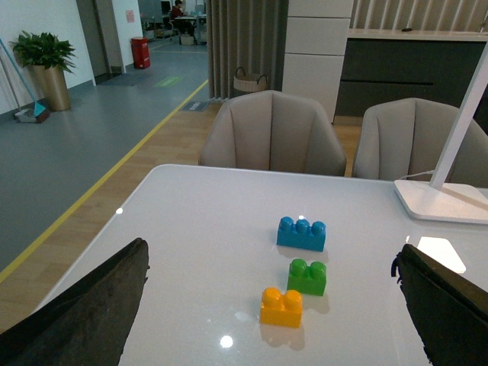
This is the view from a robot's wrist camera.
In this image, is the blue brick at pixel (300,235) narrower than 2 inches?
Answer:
no
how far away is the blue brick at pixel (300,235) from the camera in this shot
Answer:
roughly 60.6 centimeters
